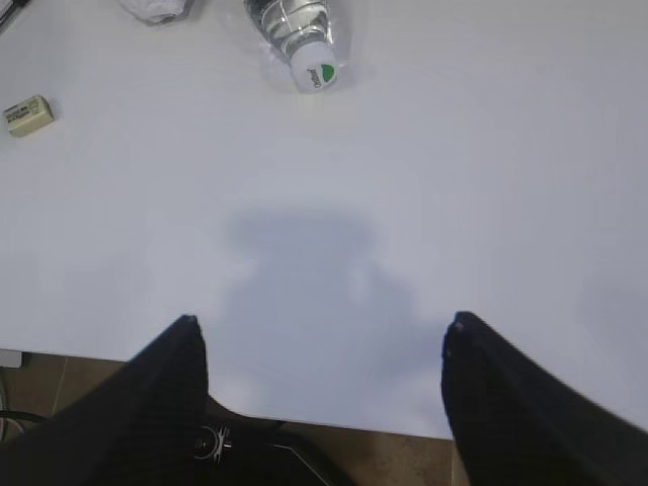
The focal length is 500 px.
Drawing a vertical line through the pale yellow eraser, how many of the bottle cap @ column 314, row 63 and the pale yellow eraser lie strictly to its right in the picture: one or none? one
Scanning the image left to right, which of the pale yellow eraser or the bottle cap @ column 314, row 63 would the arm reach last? the bottle cap
